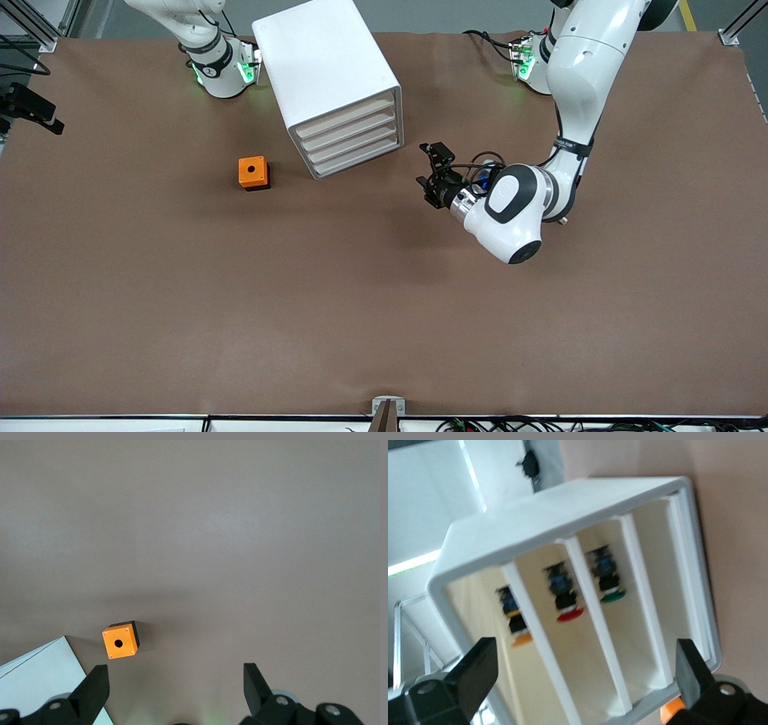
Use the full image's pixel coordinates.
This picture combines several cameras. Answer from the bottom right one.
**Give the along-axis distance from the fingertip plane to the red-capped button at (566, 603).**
Close to 24.5 cm.

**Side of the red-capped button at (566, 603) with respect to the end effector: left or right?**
It's left for the red-capped button at (566, 603).

